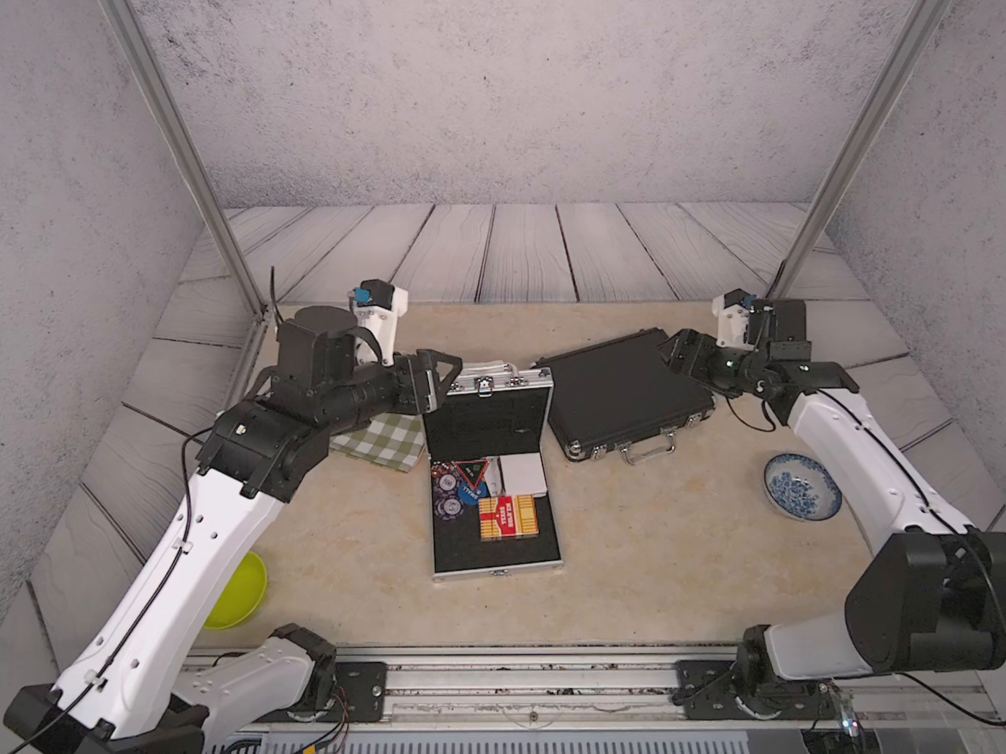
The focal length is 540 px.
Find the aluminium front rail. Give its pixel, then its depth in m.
(514, 694), 0.757 m
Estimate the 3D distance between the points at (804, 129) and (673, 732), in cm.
97.4
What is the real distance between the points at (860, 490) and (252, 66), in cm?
100.0
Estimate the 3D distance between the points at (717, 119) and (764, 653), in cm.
82.2
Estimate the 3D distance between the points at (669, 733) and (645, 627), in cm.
13.0
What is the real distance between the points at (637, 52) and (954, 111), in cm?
45.8
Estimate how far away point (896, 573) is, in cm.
42.5
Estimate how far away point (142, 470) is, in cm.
85.3
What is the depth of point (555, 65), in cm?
87.9
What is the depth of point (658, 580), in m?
0.85
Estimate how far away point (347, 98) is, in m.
0.92
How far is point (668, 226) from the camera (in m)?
1.12
